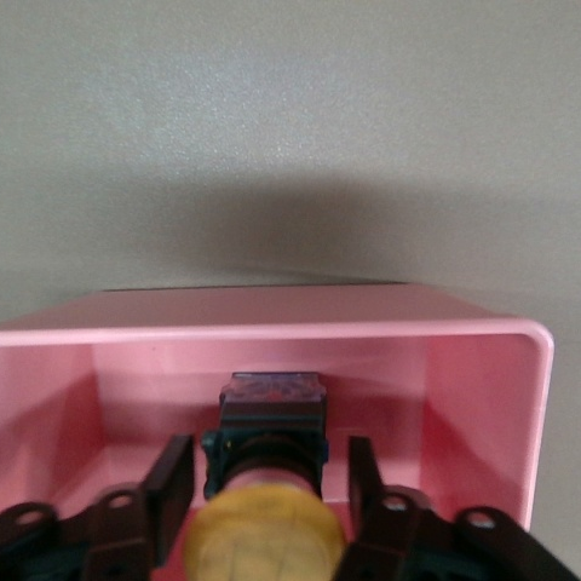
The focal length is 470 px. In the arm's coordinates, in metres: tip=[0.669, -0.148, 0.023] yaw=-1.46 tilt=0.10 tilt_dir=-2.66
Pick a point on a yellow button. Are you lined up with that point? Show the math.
Yellow button: pixel (263, 533)
Going straight down, the gripper lands at: (274, 424)
Gap right in the picture ≈ -0.001 m
Gap up in the picture ≈ 0.017 m (as if seen from straight overhead; perspective puts the point's pixel below the landing spot)
Picture right, in the arm's axes = (cos(yaw), sin(yaw)) = (cos(-1.46), sin(-1.46)) = (0.111, -0.994)
Picture up, in the arm's axes = (-sin(yaw), cos(yaw)) = (0.994, 0.111)
Move = gap right * picture right + gap up * picture up = -0.001 * (0.111, -0.994) + 0.017 * (0.994, 0.111) = (0.017, 0.003) m
Goal = tip + move = (0.669, -0.148) + (0.017, 0.003) = (0.686, -0.145) m
Distance to move = sqrt(0.017^2 + 0.003^2) = 0.017 m
Lined up (within 0.02 m)? 0.017 < 0.02, so yes
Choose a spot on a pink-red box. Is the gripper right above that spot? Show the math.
Pink-red box: pixel (242, 331)
Going straight down, the gripper lands at: (274, 424)
Gap right in the picture ≈ -0.005 m
Gap up in the picture ≈ 0.061 m
Picture right, in the arm's axes = (cos(yaw), sin(yaw)) = (cos(-1.46), sin(-1.46)) = (0.111, -0.994)
Picture up, in the arm's axes = (-sin(yaw), cos(yaw)) = (0.994, 0.111)
Move = gap right * picture right + gap up * picture up = -0.005 * (0.111, -0.994) + 0.061 * (0.994, 0.111) = (0.060, 0.012) m
Goal = tip + move = (0.669, -0.148) + (0.060, 0.012) = (0.729, -0.136) m
Distance to move = sqrt(0.060^2 + 0.012^2) = 0.061 m
Lined up (within 0.02 m)? 0.061 >= 0.02, so no
